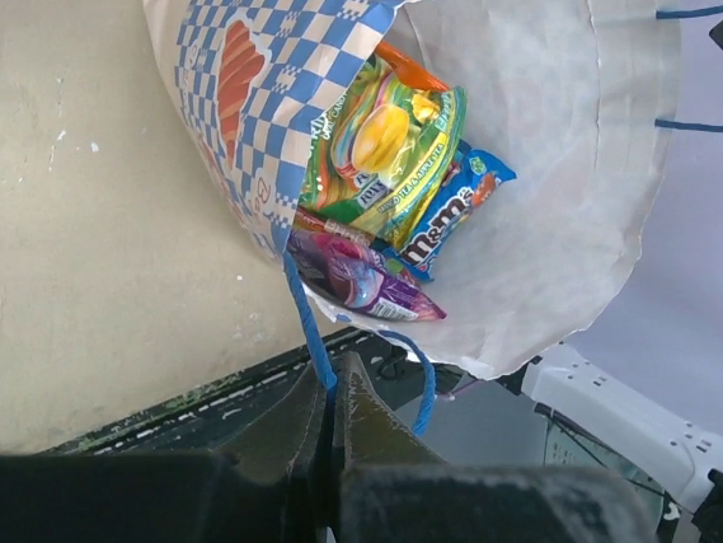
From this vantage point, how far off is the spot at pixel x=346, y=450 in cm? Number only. 7.6
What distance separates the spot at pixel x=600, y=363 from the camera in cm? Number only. 83.1
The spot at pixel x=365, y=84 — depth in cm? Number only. 33.8
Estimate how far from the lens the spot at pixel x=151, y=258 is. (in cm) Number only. 41.3
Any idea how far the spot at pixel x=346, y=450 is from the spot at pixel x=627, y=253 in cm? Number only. 35.5
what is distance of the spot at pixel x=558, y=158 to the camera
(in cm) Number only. 39.0
